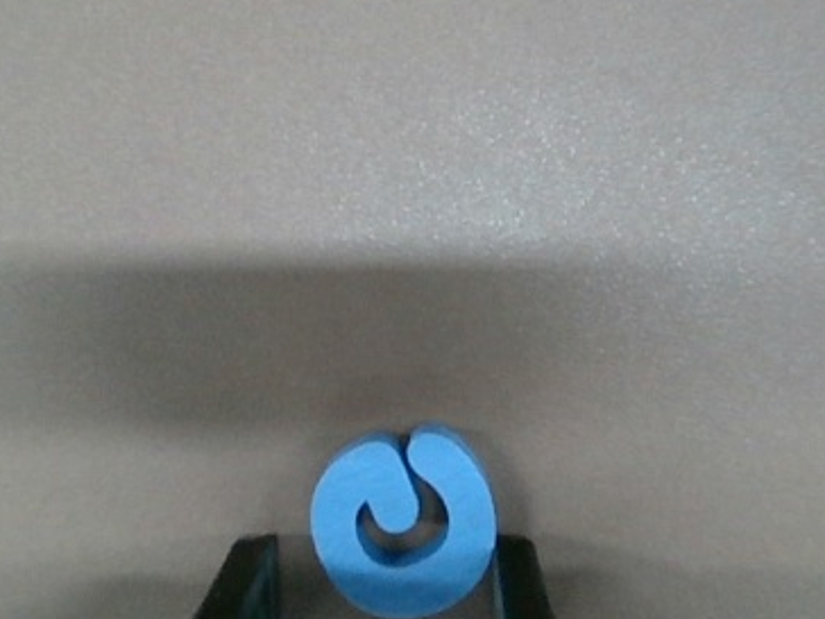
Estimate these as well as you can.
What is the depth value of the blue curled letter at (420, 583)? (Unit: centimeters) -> 14.7
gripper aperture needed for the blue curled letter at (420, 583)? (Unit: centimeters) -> 3.1
